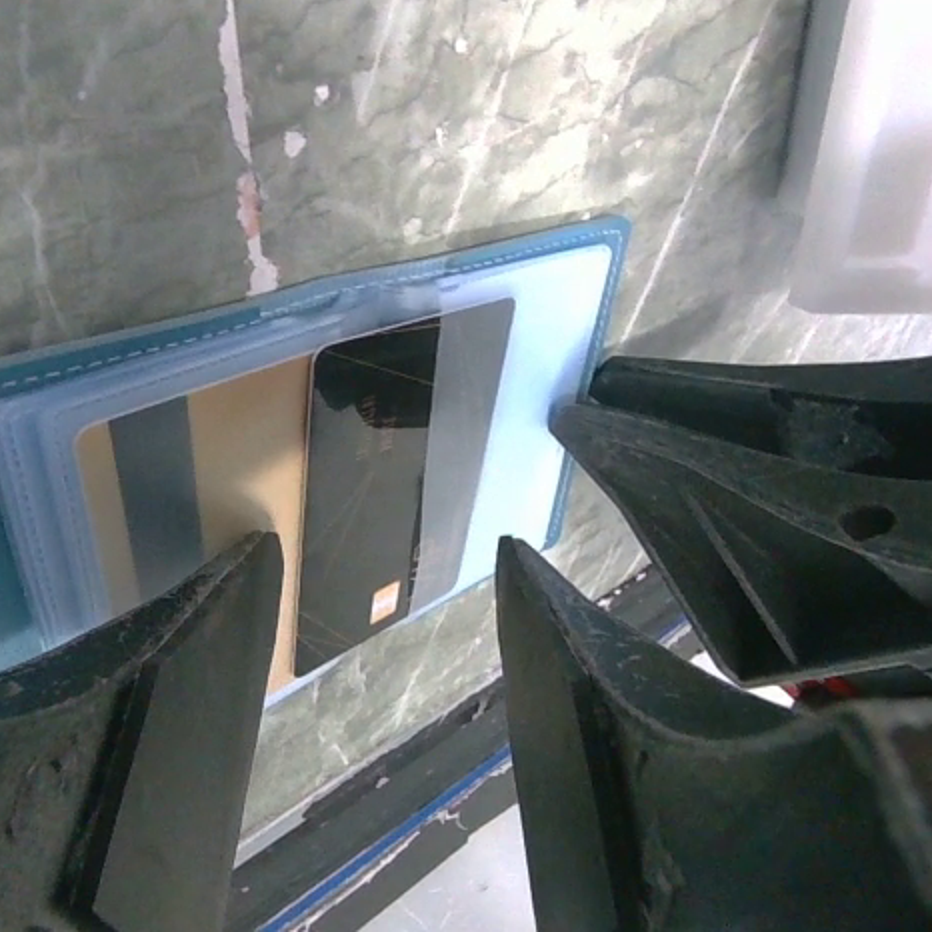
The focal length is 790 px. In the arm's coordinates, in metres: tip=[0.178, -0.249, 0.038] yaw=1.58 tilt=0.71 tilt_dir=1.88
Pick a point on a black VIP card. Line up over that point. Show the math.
Black VIP card: pixel (373, 511)
Spot straight below the gripper: (351, 490)
Error right in the picture ≈ 0.006 m
Error up in the picture ≈ -0.009 m
Picture right, in the arm's axes = (cos(yaw), sin(yaw)) = (cos(1.58), sin(1.58)) = (-0.009, 1.000)
Picture up, in the arm's axes = (-sin(yaw), cos(yaw)) = (-1.000, -0.009)
Move = error right × picture right + error up × picture up = 0.006 × (-0.009, 1.000) + (-0.009) × (-1.000, -0.009) = (0.009, 0.006) m
New position = tip + move = (0.178, -0.249) + (0.009, 0.006) = (0.187, -0.243) m
Length of the move = √(0.009² + 0.006²) = 0.011 m
Lined up before moving (within 0.02 m)? 0.011 < 0.02, so yes
